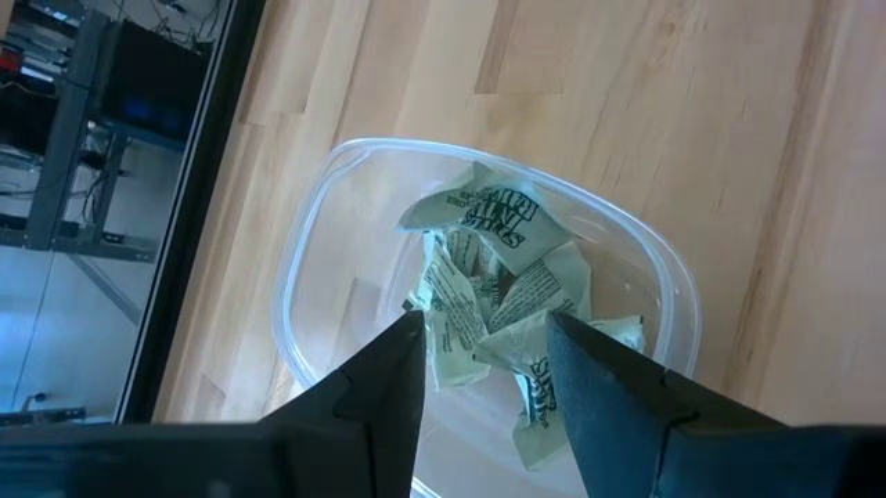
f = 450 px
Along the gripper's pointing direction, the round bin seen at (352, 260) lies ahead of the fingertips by 11.7 cm.
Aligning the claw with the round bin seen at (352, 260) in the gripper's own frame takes 5.9 cm to the left and 2.6 cm down.
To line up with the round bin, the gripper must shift left.
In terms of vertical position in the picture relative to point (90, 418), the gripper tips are further up.
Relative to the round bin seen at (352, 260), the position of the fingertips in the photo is lower.
